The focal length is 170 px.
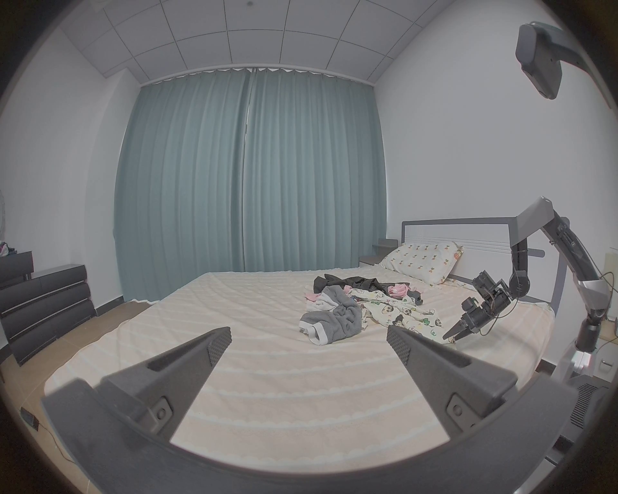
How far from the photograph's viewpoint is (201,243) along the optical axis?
149.6 centimetres

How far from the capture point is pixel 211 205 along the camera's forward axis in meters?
1.486

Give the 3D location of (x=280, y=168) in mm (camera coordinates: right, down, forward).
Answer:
(-275, -805, 1606)

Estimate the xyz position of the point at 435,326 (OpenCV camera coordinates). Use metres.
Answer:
(0.469, 0.295, 0.483)

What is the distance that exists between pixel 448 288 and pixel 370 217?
1.244 meters

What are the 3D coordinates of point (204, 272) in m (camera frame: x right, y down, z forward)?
(-1.056, 0.263, 1.525)

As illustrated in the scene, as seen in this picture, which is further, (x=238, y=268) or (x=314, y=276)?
(x=238, y=268)

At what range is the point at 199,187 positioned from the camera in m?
1.440

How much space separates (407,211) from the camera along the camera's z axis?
60.77 inches

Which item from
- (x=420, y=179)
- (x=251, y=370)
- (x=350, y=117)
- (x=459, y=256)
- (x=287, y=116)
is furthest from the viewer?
(x=350, y=117)

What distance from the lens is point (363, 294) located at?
708 millimetres

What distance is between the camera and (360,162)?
180.4cm

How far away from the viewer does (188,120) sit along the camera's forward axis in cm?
131.6

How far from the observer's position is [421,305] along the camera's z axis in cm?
68.5

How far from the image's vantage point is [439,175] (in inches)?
43.29

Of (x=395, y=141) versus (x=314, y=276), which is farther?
(x=395, y=141)

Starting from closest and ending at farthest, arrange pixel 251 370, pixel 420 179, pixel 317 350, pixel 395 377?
1. pixel 395 377
2. pixel 251 370
3. pixel 317 350
4. pixel 420 179

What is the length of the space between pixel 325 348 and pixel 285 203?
56.44 inches

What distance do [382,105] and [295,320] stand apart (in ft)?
8.576

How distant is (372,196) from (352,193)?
0.939ft

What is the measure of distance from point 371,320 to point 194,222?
1.712m

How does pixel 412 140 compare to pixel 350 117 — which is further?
pixel 350 117

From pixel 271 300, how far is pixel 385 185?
186.0 centimetres
